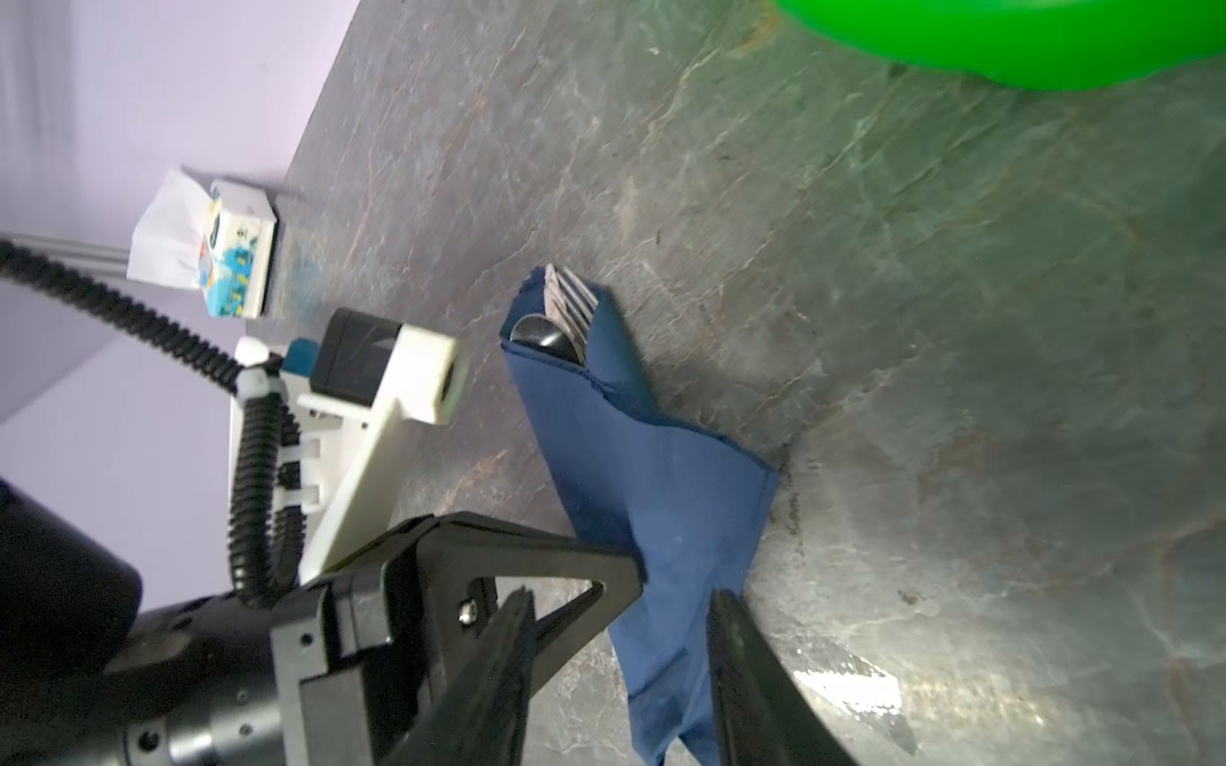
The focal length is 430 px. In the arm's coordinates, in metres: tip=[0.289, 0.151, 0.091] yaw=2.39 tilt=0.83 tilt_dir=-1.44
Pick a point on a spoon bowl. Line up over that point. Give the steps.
Spoon bowl: pixel (537, 336)
Spot straight below the gripper: (747, 526)
Gap right in the picture: about -0.102 m
Gap up in the picture: about 0.067 m
Picture right, in the arm's axes = (cos(yaw), sin(yaw)) = (cos(2.39), sin(2.39)) = (-0.731, 0.683)
Picture up, in the arm's axes = (-sin(yaw), cos(yaw)) = (-0.683, -0.731)
Move = gap right * picture right + gap up * picture up = -0.102 * (-0.731, 0.683) + 0.067 * (-0.683, -0.731) = (0.029, -0.119) m
Goal = tip + move = (0.289, 0.151) + (0.029, -0.119) = (0.318, 0.032) m
Length of the move = sqrt(0.029^2 + (-0.119)^2) = 0.122 m
Lined up to begin with (within 0.02 m)? 0.122 >= 0.02, so no
